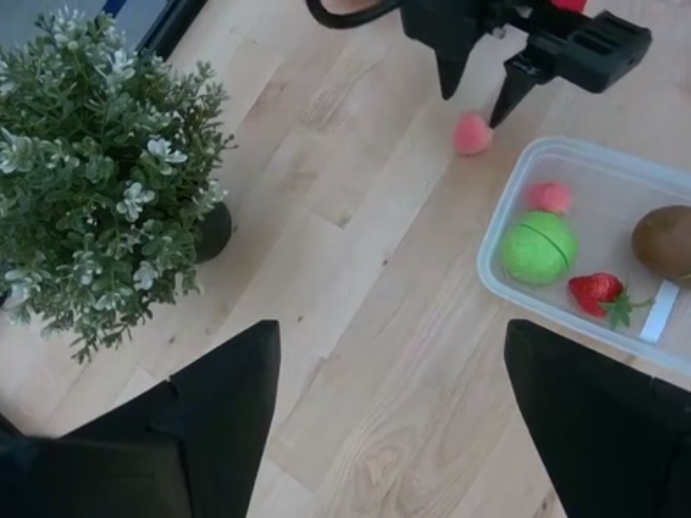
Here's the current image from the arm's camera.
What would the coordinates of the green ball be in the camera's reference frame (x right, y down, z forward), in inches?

[5.1, -0.7, 12.7]

